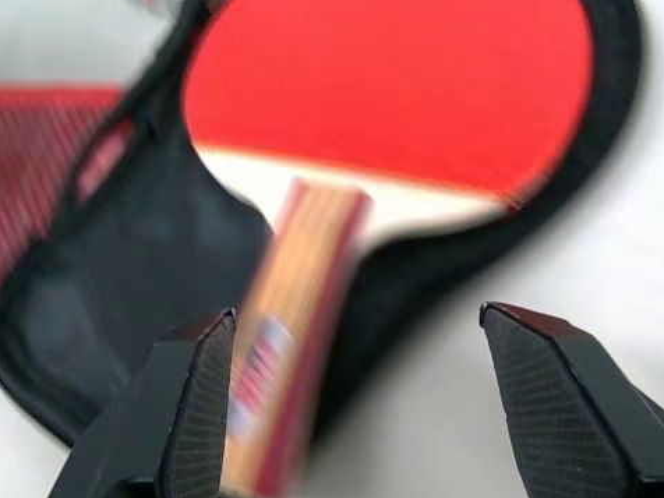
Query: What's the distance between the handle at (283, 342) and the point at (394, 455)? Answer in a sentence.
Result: That's roughly 46 millimetres.
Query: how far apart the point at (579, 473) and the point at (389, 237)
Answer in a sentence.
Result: The distance is about 121 millimetres.
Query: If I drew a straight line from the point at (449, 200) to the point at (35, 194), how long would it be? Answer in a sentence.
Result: They're about 158 millimetres apart.
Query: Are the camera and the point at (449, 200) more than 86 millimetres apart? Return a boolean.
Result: true
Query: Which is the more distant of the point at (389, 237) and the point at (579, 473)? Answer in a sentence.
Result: The point at (389, 237) lies farther out.
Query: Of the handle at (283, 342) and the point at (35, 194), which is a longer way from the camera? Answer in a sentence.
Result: That's the point at (35, 194).
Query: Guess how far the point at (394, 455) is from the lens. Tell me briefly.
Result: Looks like 160 millimetres.
